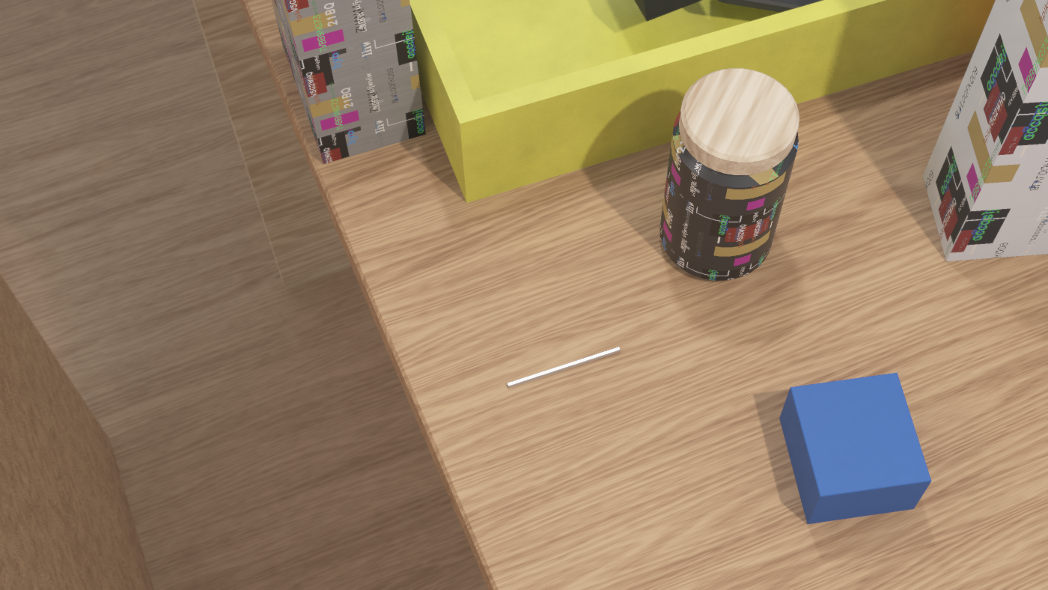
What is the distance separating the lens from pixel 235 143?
1.992 metres

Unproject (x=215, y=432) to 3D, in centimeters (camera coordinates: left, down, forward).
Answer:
(39.6, 17.7, 176.0)

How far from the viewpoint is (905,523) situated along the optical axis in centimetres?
69.1

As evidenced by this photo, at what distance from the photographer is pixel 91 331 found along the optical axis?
1.837 meters

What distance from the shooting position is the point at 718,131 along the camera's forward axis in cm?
67.2

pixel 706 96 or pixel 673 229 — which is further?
pixel 673 229

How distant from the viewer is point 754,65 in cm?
77.7

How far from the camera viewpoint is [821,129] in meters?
0.816

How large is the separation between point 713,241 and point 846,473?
0.141 m

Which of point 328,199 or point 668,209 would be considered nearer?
point 668,209

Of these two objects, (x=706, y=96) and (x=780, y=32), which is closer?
(x=706, y=96)

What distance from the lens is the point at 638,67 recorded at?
2.447 feet

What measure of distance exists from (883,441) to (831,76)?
0.246 m

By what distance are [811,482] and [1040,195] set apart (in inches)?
7.82

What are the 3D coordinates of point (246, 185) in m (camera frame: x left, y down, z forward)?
(0.396, -0.157, 1.954)

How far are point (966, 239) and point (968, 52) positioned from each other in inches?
6.15

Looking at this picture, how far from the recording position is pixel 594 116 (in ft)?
2.509
